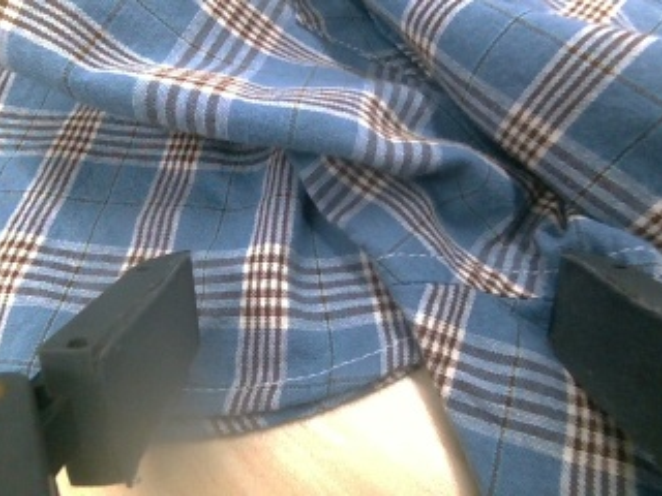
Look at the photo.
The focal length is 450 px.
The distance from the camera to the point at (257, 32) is 11.4 centimeters.
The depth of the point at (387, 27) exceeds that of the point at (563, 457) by 3.0 centimeters.
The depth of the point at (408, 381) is 10.0 centimeters.
